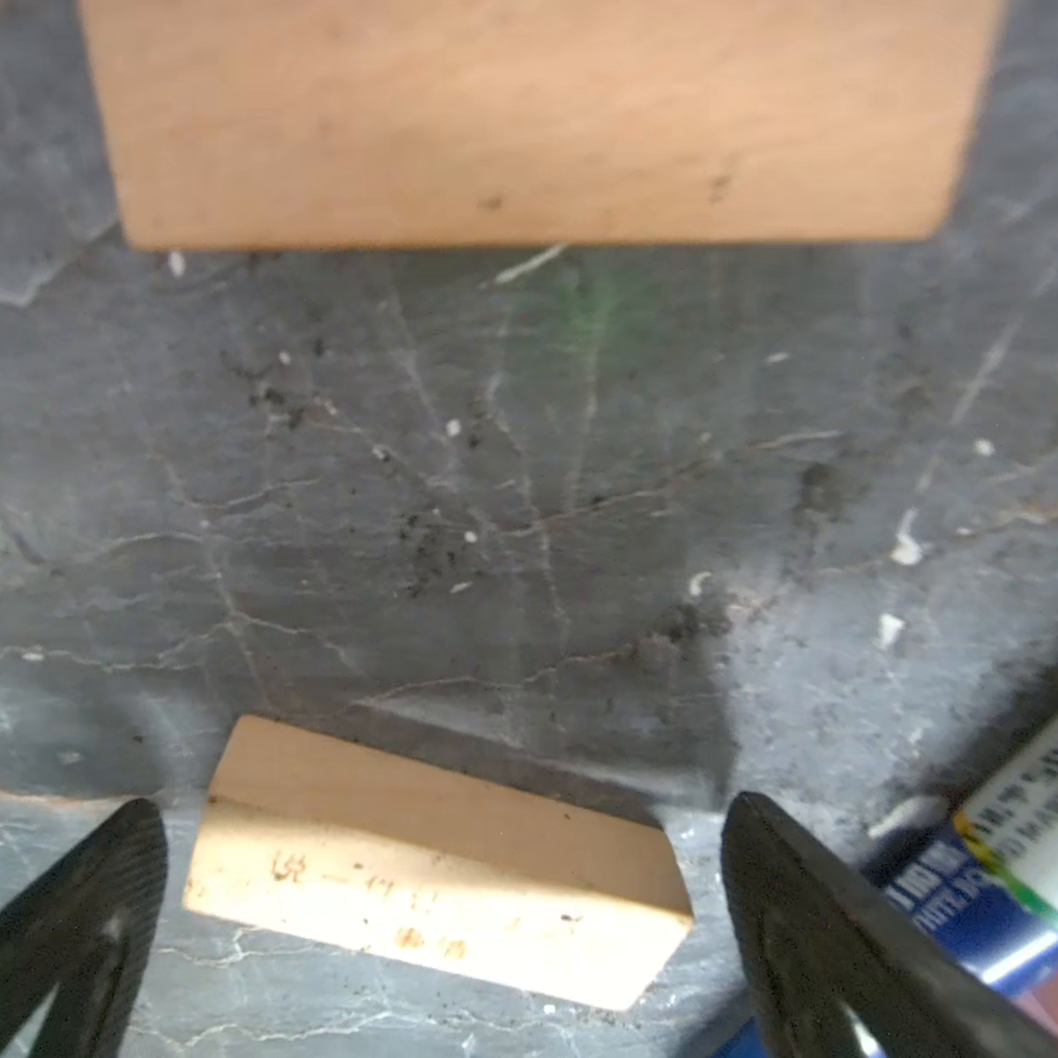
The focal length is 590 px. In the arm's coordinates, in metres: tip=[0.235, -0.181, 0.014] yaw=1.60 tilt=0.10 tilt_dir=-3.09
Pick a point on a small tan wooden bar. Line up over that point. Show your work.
Small tan wooden bar: pixel (438, 880)
Spot straight below the gripper: (439, 843)
Gap right in the picture ~ 0.000 m
Gap up in the picture ~ 0.000 m
Picture right, in the arm's axes = (cos(yaw), sin(yaw)) = (cos(1.60), sin(1.60)) = (-0.029, 1.000)
Picture up, in the arm's axes = (-sin(yaw), cos(yaw)) = (-1.000, -0.029)
Move = gap right * picture right + gap up * picture up = 0.000 * (-0.029, 1.000) + 0.000 * (-1.000, -0.029) = (0.000, 0.000) m
New position = tip + move = (0.235, -0.181) + (0.000, 0.000) = (0.235, -0.181) m
Length of the move = sqrt(0.000**2 + 0.000**2) = 0.000 m
Lined up before moving (within 0.02 m)? 0.000 < 0.02, so yes
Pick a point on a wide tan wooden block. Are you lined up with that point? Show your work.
Wide tan wooden block: pixel (535, 120)
Spot straight below the gripper: (439, 843)
Gap right in the picture ~ 0.009 m
Gap up in the picture ~ 0.091 m
Picture right, in the arm's axes = (cos(yaw), sin(yaw)) = (cos(1.60), sin(1.60)) = (-0.029, 1.000)
Picture up, in the arm's axes = (-sin(yaw), cos(yaw)) = (-1.000, -0.029)
Move = gap right * picture right + gap up * picture up = 0.009 * (-0.029, 1.000) + 0.091 * (-1.000, -0.029) = (-0.091, 0.006) m
New position = tip + move = (0.235, -0.181) + (-0.091, 0.006) = (0.144, -0.175) m
Length of the move = sqrt((-0.091)**2 + 0.006**2) = 0.091 m
Lined up (within 0.02 m)? 0.091 >= 0.02, so no
